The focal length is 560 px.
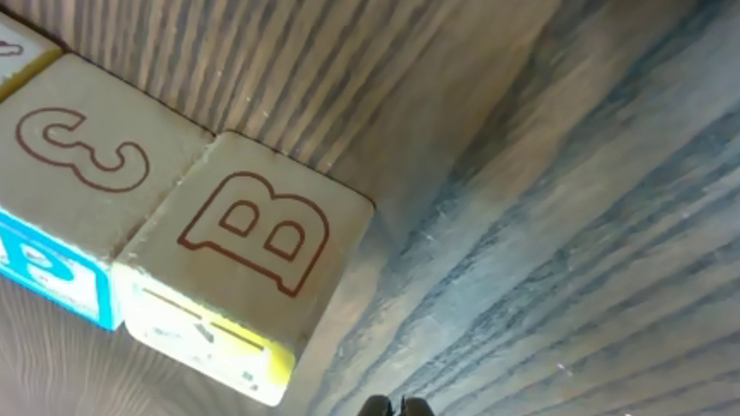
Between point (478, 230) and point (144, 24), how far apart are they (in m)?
0.061

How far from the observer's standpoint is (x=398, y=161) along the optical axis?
0.284ft

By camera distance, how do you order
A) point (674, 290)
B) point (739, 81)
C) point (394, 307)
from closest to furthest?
1. point (739, 81)
2. point (674, 290)
3. point (394, 307)

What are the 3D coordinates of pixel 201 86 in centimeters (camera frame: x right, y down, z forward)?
(-2.7, -2.0, 9.1)

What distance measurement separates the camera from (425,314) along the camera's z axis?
0.116m

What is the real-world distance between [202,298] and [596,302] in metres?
0.064

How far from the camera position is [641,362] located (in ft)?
0.327

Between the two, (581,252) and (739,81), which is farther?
(581,252)

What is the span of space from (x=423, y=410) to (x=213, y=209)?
0.148ft

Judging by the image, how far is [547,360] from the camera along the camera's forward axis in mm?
111

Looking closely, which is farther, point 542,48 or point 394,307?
point 394,307

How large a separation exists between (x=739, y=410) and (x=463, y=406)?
0.065m

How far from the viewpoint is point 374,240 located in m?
0.104

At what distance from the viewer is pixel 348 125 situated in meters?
0.085

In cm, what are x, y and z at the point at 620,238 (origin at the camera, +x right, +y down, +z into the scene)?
(3.7, 0.5, 8.0)

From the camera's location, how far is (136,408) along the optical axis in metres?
0.310

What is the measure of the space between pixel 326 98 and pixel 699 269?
0.197 ft

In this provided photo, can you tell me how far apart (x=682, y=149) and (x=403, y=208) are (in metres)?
0.044

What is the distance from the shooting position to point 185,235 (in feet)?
0.279

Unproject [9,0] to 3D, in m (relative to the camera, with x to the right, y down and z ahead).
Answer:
(-0.059, -0.034, 0.095)

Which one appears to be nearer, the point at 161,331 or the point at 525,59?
the point at 525,59

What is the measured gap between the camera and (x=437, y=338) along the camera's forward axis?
12.2 centimetres

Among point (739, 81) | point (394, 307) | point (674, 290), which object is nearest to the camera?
point (739, 81)
